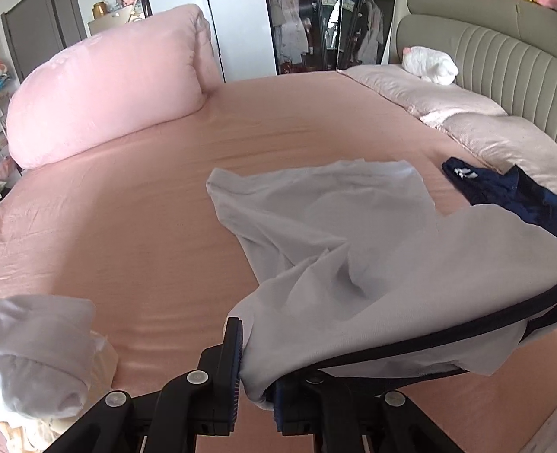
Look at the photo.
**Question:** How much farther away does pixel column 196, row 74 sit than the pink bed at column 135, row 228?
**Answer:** roughly 33.7 cm

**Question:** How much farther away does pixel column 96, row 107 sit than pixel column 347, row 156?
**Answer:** roughly 12.9 cm

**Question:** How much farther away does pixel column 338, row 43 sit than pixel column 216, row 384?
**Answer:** roughly 152.1 cm

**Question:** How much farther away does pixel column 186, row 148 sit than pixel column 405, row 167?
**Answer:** roughly 12.7 cm

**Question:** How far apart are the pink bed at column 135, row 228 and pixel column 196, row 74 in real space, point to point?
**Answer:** roughly 59.6 cm

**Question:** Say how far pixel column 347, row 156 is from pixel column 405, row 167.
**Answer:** roughly 11.3 cm

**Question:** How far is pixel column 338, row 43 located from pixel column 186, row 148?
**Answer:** roughly 168.4 cm

